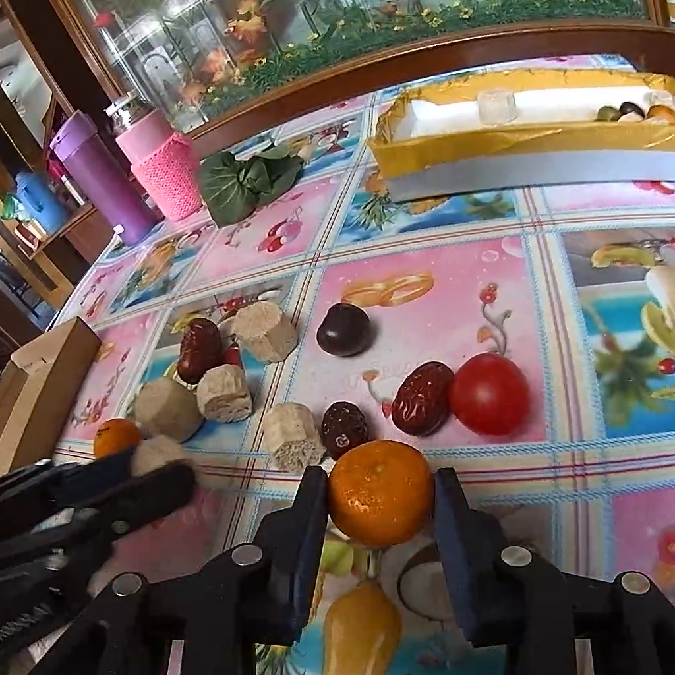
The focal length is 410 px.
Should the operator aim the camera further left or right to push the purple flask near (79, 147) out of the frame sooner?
Right
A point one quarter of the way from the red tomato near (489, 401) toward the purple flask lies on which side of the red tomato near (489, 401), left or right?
Left
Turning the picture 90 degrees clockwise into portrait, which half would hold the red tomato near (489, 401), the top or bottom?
Bottom
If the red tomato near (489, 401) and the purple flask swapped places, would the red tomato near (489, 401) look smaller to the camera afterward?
Yes
